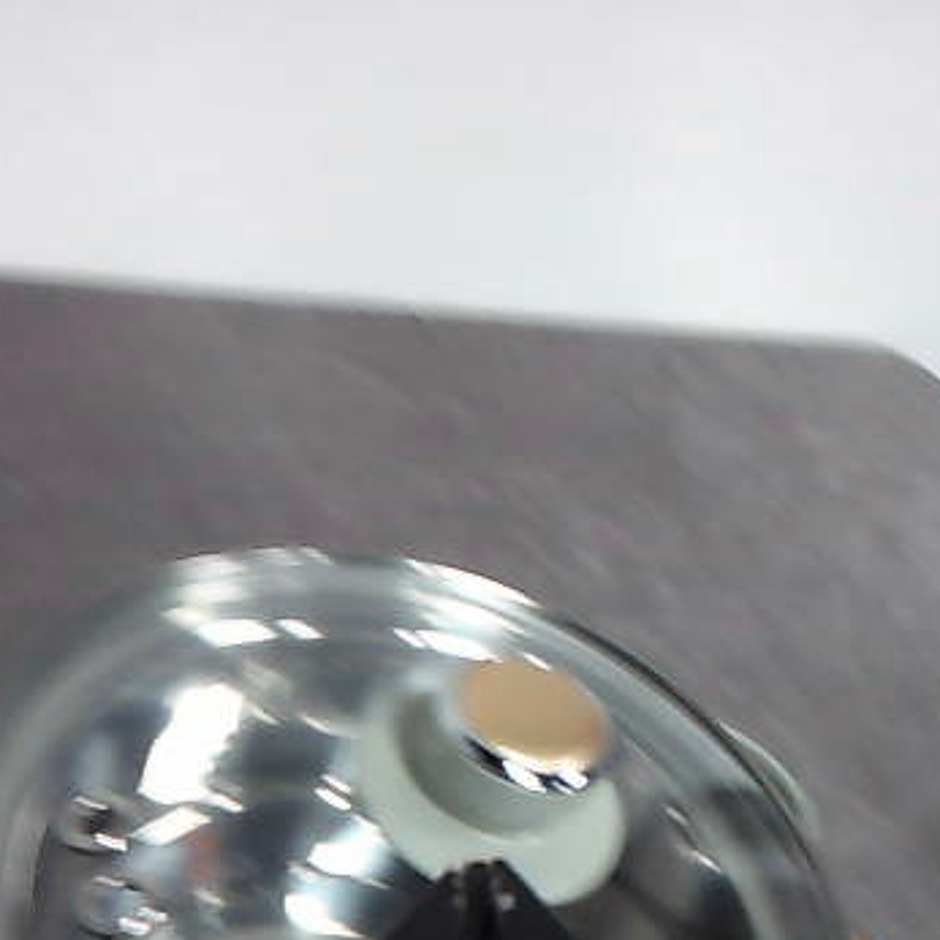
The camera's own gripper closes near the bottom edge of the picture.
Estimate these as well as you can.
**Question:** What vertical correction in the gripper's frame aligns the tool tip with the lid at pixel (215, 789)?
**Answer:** Shift 10.1 centimetres down.

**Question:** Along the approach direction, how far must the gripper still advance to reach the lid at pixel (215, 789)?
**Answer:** Roughly 22.7 centimetres ahead of the tips.

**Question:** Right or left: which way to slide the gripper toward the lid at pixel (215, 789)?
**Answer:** I'm going with left.

